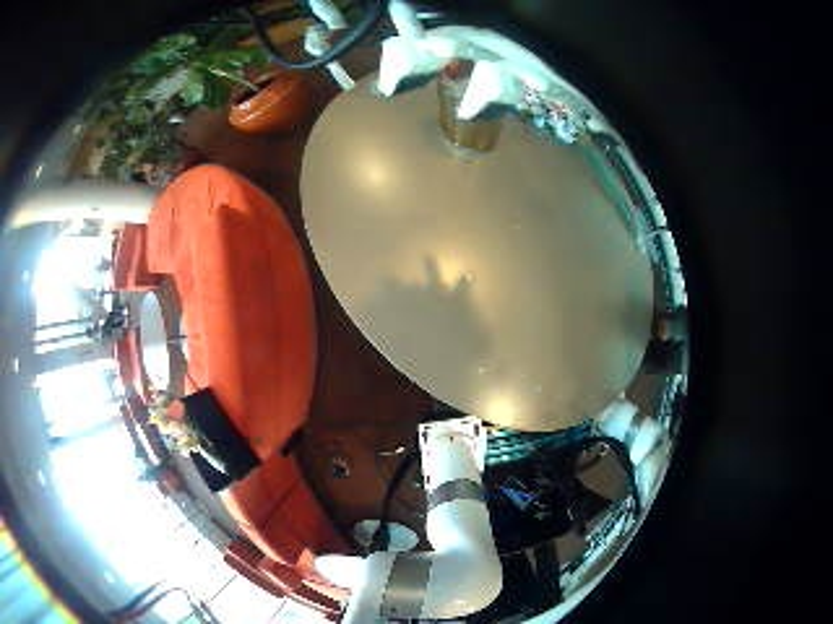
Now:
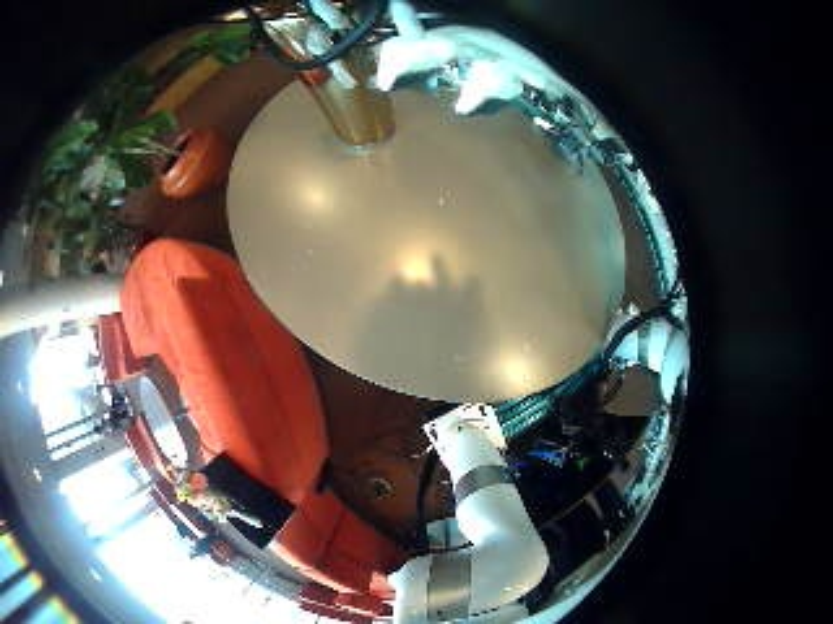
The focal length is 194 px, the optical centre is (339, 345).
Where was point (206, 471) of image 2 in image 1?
[186, 402]
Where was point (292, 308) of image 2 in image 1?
[339, 267]
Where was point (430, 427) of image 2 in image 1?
[424, 429]
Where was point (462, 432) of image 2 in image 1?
[451, 443]
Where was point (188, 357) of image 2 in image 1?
[204, 285]
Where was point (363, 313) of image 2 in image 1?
[407, 296]
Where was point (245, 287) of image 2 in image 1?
[281, 236]
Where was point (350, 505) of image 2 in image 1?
[306, 477]
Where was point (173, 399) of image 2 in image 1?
[173, 322]
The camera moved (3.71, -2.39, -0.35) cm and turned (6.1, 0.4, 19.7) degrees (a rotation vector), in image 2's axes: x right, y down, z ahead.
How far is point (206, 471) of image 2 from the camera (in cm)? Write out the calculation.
Match in image 1: (186, 402)
Lens distortion: too large to triangulate
Estimated depth ≈ 54.1 cm
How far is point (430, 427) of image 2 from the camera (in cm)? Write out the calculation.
Match in image 1: (424, 429)
Lens distortion: too large to triangulate
Estimated depth ≈ 33.2 cm
